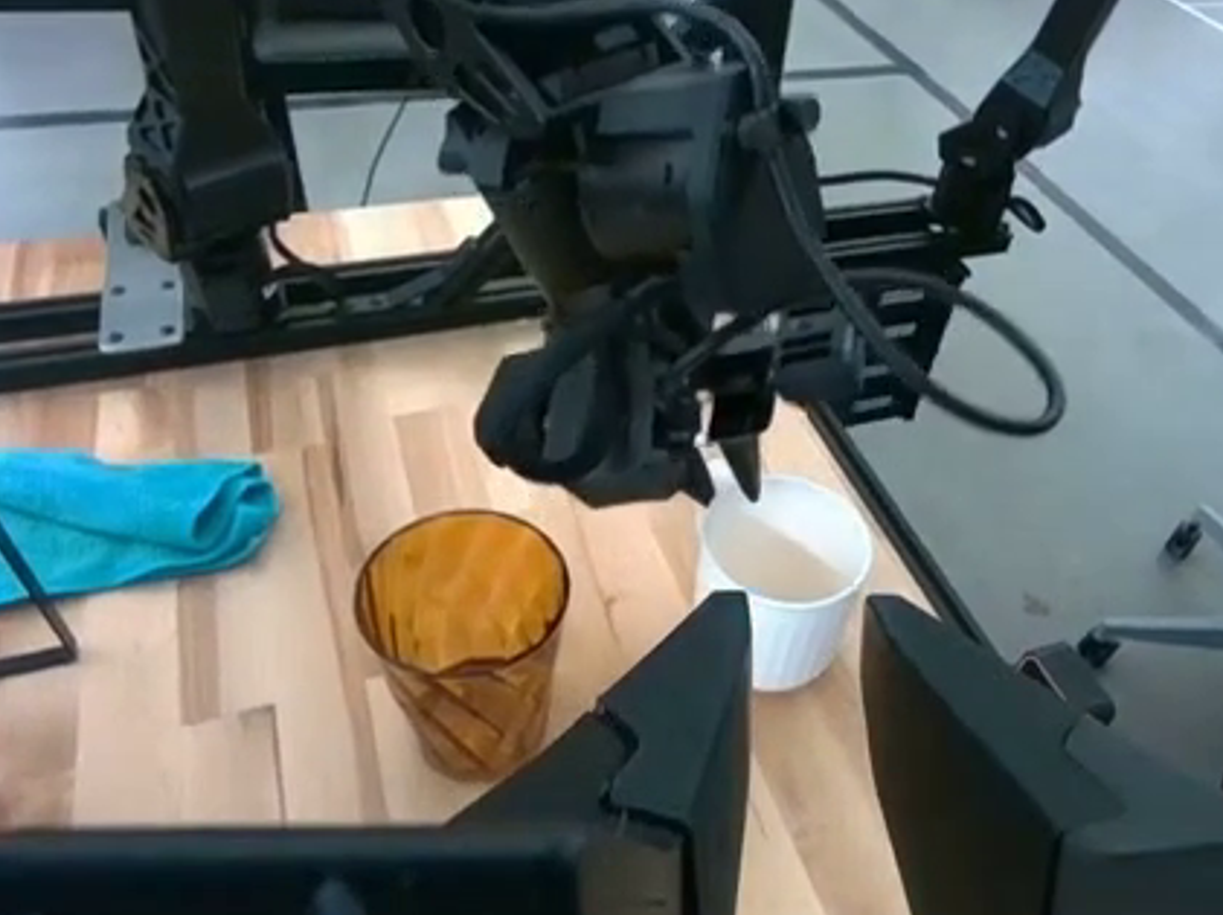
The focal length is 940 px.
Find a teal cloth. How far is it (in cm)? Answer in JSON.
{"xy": [117, 527], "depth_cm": 51.4}
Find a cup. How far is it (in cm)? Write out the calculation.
Location: (788, 550)
Endpoints: (785, 477), (785, 689)
Size in pixels = 689 − 477 = 212 px
Physical size ≈ 11.2 cm
Depth = focal length × physical size ÷ size in pixels = 940 × 11.2 ÷ 212 = 49.7 cm
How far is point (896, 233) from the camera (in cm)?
82.9
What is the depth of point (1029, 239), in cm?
250.5
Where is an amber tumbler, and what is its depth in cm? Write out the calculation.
Location: (460, 594)
Endpoints: (432, 767), (475, 512)
Size in pixels = √((475 − 432)² + (767 − 512)²) = 259 px
Physical size ≈ 12.4 cm
Depth = focal length × physical size ÷ size in pixels = 940 × 12.4 ÷ 259 = 45.0 cm
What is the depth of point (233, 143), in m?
0.551
